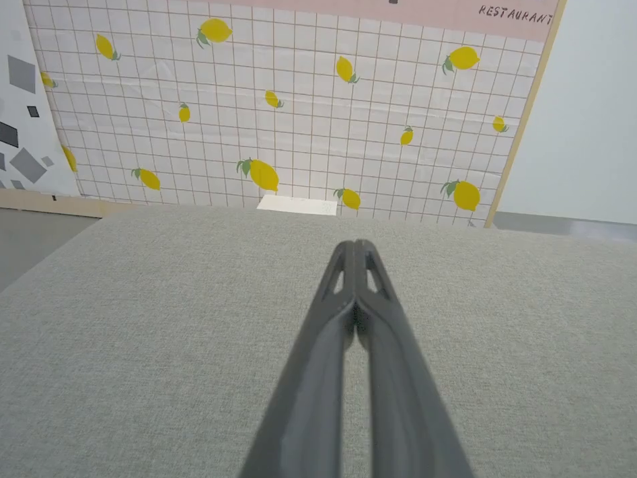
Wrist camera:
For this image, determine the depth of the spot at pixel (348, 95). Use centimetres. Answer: 83.5 cm.
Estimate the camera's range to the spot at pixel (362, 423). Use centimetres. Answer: 21.7 cm.
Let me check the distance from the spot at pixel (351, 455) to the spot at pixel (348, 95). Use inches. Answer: 31.9 in.
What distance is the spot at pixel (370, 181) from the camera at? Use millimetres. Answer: 954 mm.
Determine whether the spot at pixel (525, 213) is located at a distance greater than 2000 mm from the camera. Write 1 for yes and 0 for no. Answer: 0
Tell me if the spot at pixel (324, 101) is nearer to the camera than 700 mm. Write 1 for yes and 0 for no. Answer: 0
